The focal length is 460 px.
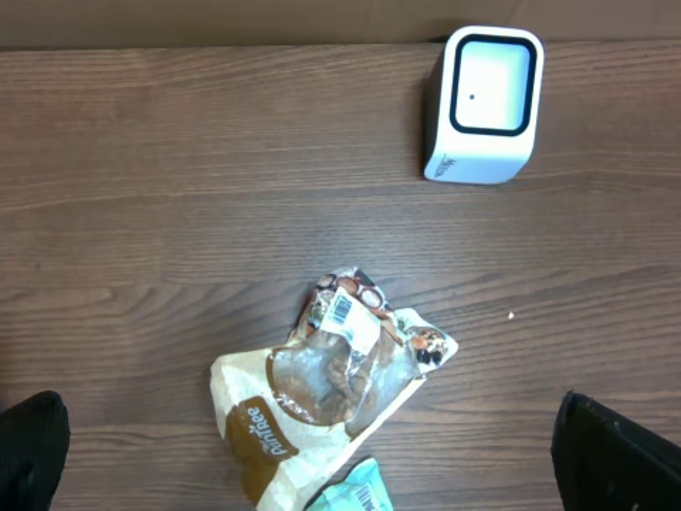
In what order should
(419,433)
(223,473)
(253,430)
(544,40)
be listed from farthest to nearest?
(544,40)
(419,433)
(223,473)
(253,430)

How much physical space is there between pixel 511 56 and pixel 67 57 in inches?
17.41

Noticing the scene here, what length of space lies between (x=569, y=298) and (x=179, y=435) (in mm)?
392

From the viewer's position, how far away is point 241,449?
14.74 inches

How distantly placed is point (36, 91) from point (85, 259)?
7.48 inches

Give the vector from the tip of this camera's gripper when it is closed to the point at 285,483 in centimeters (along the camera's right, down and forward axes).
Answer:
(-3.7, 15.4, 28.1)

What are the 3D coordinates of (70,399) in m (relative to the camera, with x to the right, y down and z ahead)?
(-0.244, 0.130, 0.395)

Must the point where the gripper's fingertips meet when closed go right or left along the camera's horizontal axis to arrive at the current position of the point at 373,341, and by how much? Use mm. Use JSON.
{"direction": "right", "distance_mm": 37}

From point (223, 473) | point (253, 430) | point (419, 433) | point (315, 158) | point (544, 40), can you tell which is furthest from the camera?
point (544, 40)

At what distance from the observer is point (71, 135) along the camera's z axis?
1.463 feet

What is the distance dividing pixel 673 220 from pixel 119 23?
60.5 cm

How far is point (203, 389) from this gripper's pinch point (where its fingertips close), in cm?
34.8

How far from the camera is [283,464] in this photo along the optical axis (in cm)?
37.2

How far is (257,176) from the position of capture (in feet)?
1.504

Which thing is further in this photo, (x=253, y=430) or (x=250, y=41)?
(x=250, y=41)

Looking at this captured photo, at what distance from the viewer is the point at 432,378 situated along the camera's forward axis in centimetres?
43.6

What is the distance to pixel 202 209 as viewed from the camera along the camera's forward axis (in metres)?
0.445

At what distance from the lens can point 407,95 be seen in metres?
0.495

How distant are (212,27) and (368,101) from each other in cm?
18.0

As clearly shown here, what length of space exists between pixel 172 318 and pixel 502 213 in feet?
1.120

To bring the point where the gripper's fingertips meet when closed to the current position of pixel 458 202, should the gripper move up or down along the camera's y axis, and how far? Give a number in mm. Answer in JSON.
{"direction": "up", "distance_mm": 88}

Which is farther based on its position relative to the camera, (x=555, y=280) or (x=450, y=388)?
(x=555, y=280)

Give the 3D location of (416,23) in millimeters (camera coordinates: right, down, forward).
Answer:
(78, -242, 485)

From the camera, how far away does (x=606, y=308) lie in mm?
469

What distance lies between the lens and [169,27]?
18.27 inches

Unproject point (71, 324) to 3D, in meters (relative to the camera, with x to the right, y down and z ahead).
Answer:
(-0.250, 0.064, 0.408)
